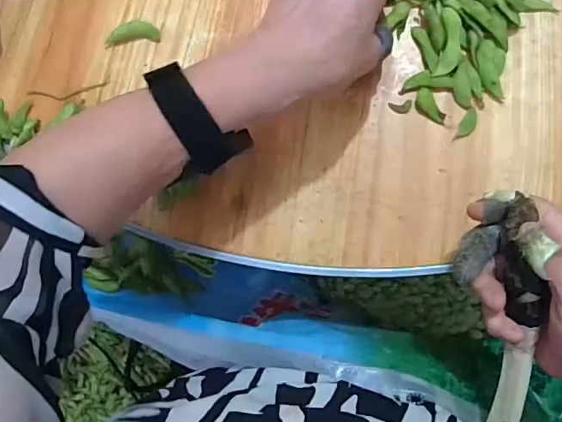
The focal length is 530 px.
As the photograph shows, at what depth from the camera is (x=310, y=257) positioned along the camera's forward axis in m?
0.367

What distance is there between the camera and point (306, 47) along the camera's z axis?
0.932ft

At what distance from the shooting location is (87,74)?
15.98 inches

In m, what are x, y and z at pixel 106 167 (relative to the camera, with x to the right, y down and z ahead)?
(-0.093, -0.021, 0.269)

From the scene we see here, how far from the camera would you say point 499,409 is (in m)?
0.317

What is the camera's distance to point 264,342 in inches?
15.75

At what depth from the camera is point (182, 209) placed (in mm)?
386

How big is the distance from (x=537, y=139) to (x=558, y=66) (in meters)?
0.065

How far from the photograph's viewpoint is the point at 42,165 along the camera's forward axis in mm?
272

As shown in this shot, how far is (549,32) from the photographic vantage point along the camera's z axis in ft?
1.195

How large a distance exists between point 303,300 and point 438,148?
0.215m

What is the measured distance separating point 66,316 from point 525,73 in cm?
36.0

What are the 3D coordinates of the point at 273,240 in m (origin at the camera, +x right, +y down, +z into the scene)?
(-0.006, 0.021, 0.374)

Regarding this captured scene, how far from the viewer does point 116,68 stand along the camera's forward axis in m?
0.403

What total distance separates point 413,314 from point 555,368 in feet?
0.786

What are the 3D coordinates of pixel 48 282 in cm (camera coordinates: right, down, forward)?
(-12.0, 4.0, 25.2)
